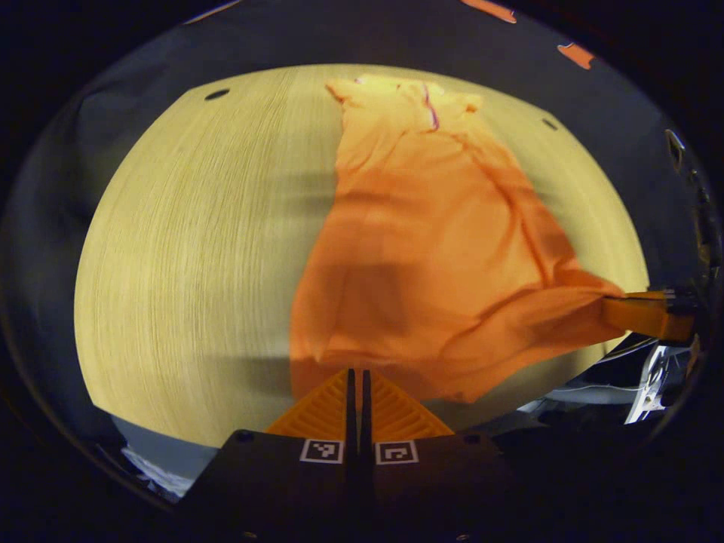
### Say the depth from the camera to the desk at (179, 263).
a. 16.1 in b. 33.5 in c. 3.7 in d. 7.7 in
d. 7.7 in

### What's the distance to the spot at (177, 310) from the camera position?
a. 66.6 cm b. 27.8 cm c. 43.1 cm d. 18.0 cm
d. 18.0 cm

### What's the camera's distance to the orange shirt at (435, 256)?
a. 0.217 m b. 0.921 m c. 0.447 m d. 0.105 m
a. 0.217 m

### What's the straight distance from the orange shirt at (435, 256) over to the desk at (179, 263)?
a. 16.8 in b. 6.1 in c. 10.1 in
c. 10.1 in

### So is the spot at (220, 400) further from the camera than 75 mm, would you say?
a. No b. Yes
b. Yes

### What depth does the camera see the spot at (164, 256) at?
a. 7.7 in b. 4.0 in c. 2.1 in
a. 7.7 in

